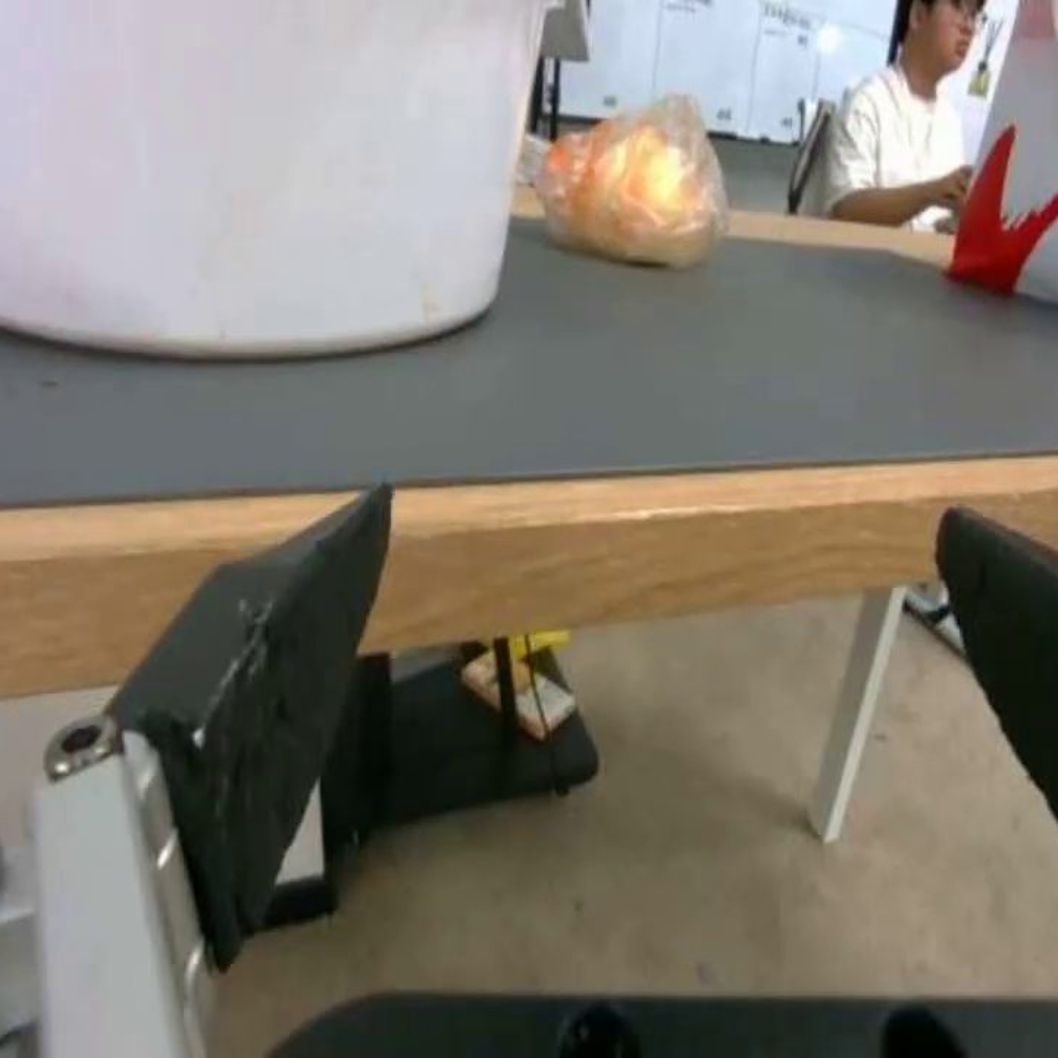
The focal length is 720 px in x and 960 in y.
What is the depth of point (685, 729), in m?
1.42
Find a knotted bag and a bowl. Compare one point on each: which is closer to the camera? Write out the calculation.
Knotted bag: pixel (638, 182), depth ≈ 40.6 cm
Bowl: pixel (219, 163), depth ≈ 18.6 cm
Depths: 18.6 < 40.6
Closer to the camera: bowl
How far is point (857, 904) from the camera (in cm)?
114.5
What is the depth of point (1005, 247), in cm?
53.3
